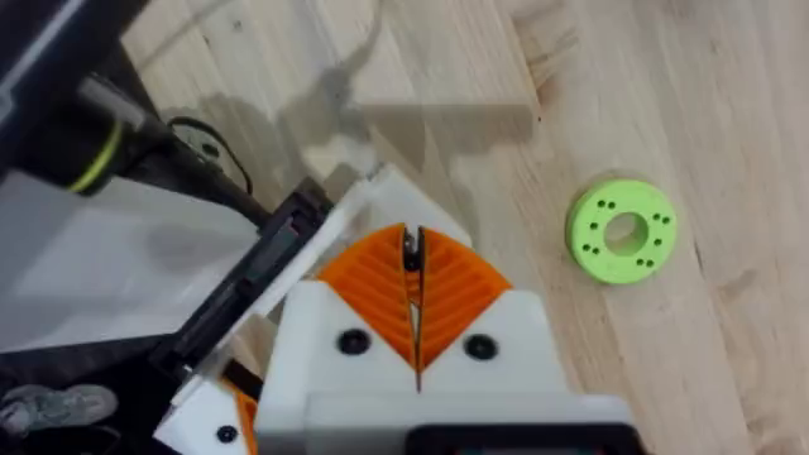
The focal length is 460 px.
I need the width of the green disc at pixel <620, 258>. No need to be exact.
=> A gripper closing on the green disc at pixel <620, 258> needs an opening of about 9cm.
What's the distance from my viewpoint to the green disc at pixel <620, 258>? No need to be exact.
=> The distance from the camera to the green disc at pixel <620, 258> is 39cm.
